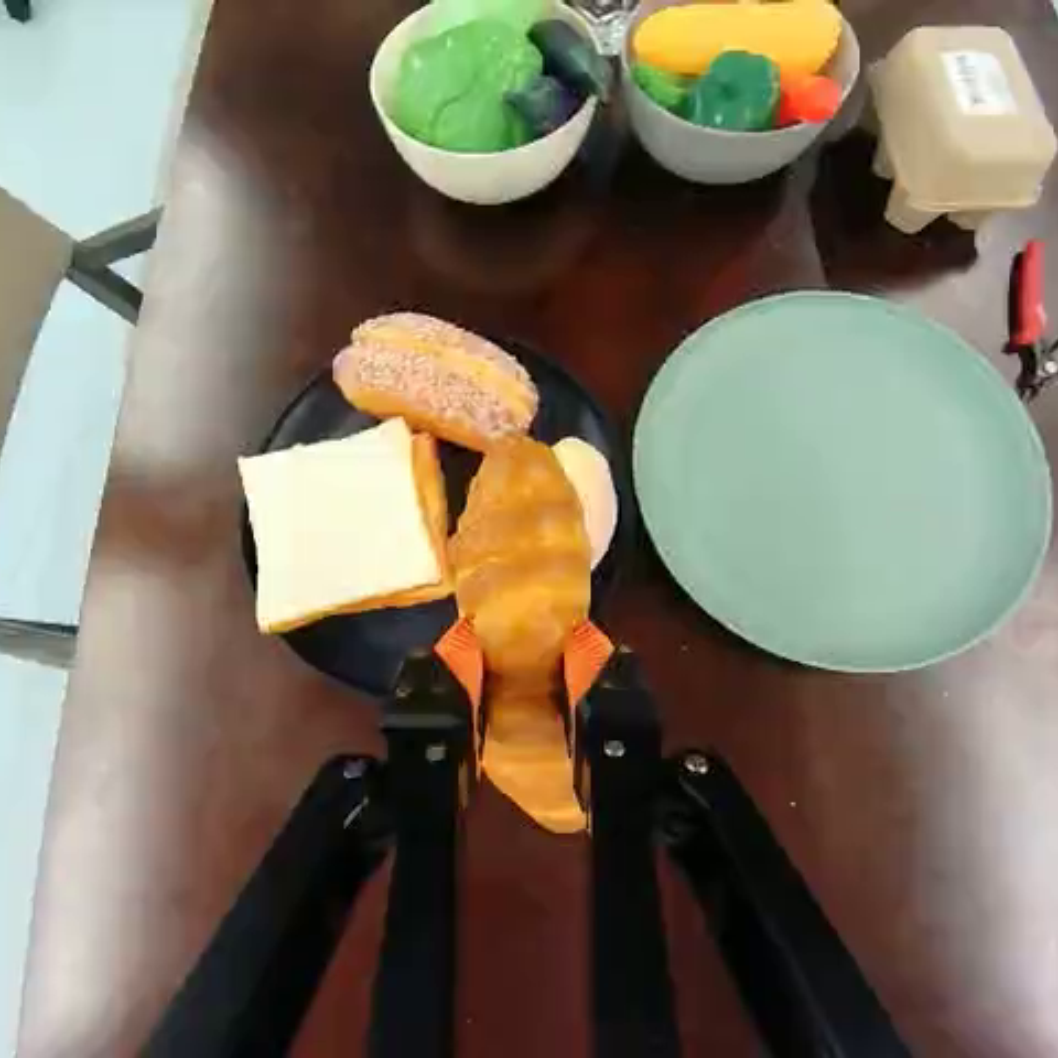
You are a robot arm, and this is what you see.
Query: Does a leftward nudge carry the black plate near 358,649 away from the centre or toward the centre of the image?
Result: away from the centre
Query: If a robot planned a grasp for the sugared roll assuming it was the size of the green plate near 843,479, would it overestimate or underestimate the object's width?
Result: overestimate
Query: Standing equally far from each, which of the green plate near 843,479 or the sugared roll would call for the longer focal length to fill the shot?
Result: the sugared roll
